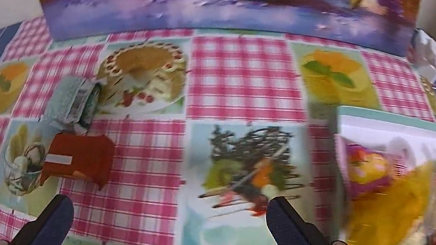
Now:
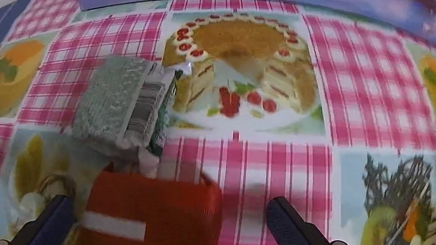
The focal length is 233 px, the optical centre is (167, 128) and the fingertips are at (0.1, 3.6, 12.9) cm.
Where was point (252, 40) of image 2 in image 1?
[150, 60]
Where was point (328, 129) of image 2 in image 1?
[185, 110]
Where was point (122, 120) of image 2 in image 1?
[67, 109]
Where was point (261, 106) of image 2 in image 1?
[145, 99]
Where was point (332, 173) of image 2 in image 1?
[184, 136]
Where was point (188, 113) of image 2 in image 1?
[105, 106]
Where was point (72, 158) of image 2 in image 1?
[43, 134]
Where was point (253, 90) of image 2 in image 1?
[142, 90]
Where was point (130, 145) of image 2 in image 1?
[69, 121]
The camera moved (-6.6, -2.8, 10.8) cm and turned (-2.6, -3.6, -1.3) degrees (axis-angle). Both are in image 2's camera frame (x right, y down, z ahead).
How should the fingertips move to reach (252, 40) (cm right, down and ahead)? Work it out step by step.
Match in image 1: (150, 60)
Lens distortion: too large to triangulate
Depth ~ 15.9 cm
Right of the camera ~ 6.4 cm
Down from the camera ~ -6.7 cm
From the fingertips = (right, down, depth) - fingertips = (6.4, -6.7, 15.9) - (0.1, 3.6, 12.9) = (6.3, -10.3, 3.0) cm
If I closed now, would that point be between the fingertips? no
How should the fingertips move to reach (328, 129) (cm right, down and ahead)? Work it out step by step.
Match in image 1: (185, 110)
Lens distortion: too large to triangulate
Depth ~ 11.8 cm
Right of the camera ~ 9.9 cm
Down from the camera ~ 0.1 cm
From the fingertips = (right, down, depth) - fingertips = (9.9, 0.1, 11.8) - (0.1, 3.6, 12.9) = (9.8, -3.5, -1.1) cm
If I closed now, would that point be between the fingertips? no
